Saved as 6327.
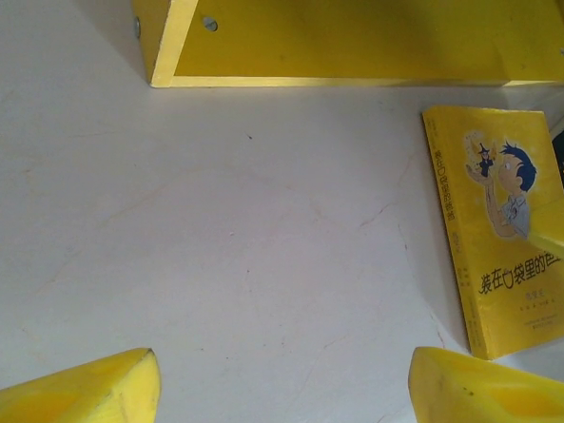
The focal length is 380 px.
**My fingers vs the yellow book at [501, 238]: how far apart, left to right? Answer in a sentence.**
The off-center distance of the yellow book at [501, 238] from the gripper centerline is 188 mm right.

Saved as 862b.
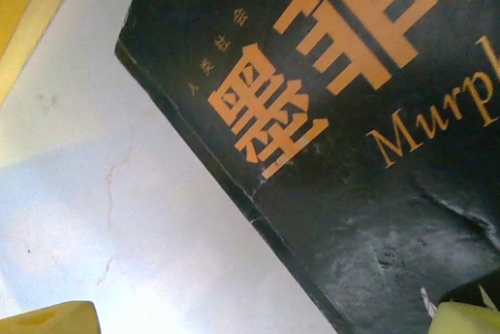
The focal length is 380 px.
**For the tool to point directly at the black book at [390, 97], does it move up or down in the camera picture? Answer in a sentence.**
To aim directly at the black book at [390, 97], the end effector must shift, in its own camera frame, up.

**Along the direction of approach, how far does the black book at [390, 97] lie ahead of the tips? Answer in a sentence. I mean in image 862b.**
The axial distance from the jaws to the black book at [390, 97] is 14 mm.

